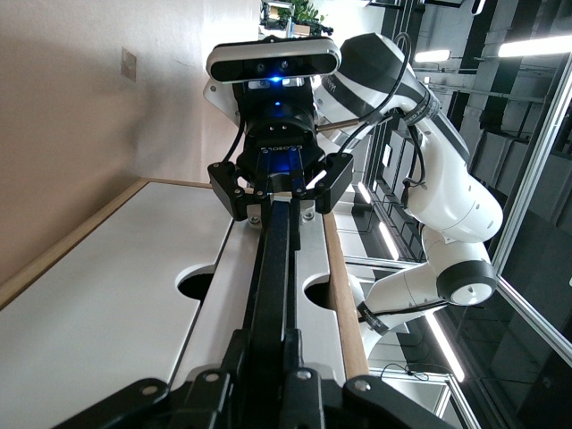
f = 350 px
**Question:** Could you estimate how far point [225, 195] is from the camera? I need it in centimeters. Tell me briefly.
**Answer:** From where the picture was taken, point [225, 195] is about 27 centimeters away.

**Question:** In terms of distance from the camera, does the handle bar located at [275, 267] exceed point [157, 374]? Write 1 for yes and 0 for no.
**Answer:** 1

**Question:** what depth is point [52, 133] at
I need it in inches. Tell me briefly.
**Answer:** The camera sees point [52, 133] at a depth of 9 inches.

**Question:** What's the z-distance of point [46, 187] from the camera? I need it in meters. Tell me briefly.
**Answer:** In camera coordinates, point [46, 187] has a depth of 0.23 meters.

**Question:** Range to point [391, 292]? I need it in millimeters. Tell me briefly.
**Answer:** Seen from the camera, point [391, 292] lies at a depth of 713 millimeters.

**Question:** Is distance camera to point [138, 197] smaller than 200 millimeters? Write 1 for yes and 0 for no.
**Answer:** 0

